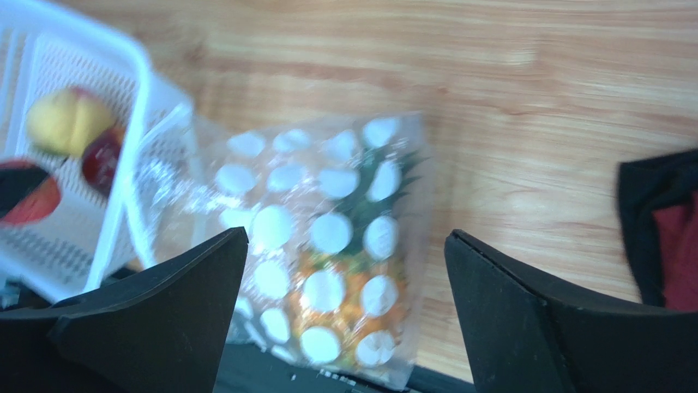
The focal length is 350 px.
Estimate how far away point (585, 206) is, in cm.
28.5
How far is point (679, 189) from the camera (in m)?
0.239
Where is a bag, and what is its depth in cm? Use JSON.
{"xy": [338, 277], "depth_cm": 22.9}
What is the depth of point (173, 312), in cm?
9.1
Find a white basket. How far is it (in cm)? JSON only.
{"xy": [64, 51], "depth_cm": 45.4}
